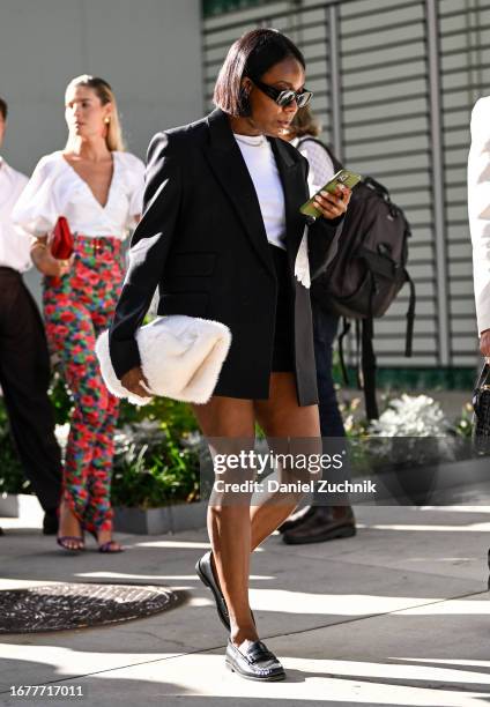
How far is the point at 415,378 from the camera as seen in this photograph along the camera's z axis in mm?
26312

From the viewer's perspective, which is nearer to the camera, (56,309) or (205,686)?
(205,686)

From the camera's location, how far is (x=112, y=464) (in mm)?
14617

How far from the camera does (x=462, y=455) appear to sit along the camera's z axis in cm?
1642

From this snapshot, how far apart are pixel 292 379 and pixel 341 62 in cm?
1873

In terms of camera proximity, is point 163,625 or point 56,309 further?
point 56,309

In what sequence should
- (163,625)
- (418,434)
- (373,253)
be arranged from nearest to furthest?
(163,625)
(373,253)
(418,434)

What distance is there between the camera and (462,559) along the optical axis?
12172 mm

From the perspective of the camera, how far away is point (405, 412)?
56.9ft

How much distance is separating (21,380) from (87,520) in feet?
4.07

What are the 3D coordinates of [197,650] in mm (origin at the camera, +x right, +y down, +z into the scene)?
(-156, 970, 9312)

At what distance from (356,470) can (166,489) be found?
56.6 inches

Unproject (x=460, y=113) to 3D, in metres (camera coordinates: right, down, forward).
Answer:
(1.93, -2.15, 25.59)

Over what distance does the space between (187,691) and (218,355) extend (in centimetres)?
99

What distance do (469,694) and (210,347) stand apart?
125cm

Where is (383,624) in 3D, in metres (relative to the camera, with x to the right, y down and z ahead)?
(0.48, 0.94, 9.87)

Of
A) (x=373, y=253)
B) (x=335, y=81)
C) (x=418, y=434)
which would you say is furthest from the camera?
(x=335, y=81)

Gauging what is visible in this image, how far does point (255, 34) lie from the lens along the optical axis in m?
8.77

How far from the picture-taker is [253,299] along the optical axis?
865cm

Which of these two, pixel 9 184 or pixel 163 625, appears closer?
pixel 163 625

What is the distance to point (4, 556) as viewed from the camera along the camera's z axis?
1335 cm

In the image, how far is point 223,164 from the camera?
870 cm

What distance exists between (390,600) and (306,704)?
2.71 meters
